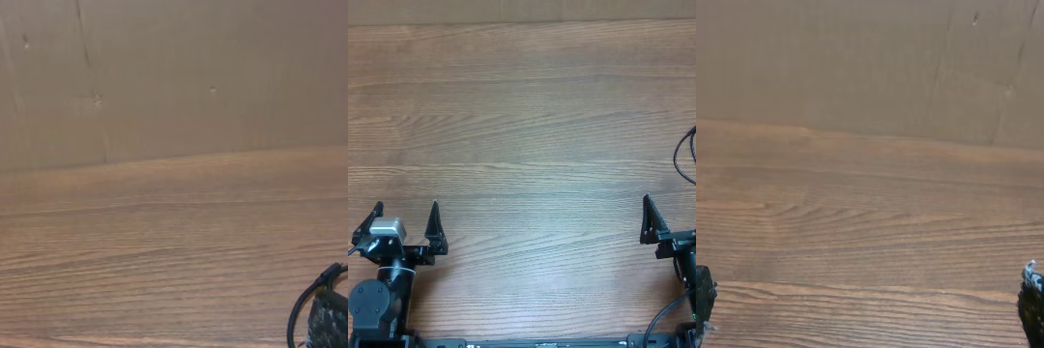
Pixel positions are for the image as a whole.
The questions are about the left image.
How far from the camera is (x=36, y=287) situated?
0.372 metres

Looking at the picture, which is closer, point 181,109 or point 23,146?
point 181,109

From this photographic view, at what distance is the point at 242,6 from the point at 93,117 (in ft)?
0.963

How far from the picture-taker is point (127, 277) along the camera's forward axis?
14.75 inches

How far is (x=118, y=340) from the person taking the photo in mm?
305

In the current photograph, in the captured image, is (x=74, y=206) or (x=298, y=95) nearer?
(x=74, y=206)

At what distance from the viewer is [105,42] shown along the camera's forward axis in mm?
566

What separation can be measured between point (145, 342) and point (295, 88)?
449 millimetres

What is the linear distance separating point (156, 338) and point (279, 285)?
125mm

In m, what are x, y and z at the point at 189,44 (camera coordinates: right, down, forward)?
(0.022, -0.201, 0.564)

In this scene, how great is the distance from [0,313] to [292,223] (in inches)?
13.04

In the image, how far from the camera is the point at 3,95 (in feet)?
1.996

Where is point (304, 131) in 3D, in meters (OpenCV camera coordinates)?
(0.212, -0.070, 0.617)

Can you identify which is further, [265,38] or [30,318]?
[265,38]

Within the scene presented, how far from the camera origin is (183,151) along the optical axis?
25.20 inches

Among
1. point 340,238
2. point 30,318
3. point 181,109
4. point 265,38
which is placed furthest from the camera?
point 181,109

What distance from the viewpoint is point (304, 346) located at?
0.289 m

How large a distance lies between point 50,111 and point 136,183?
207 mm

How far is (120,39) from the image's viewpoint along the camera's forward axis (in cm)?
56.4

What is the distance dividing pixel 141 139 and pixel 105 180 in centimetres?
10.1

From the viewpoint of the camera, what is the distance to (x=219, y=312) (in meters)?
0.324

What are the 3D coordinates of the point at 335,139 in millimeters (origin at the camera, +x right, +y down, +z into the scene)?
(261, -58, 621)

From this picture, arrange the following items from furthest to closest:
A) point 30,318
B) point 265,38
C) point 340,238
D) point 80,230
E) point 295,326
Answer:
1. point 265,38
2. point 80,230
3. point 340,238
4. point 30,318
5. point 295,326
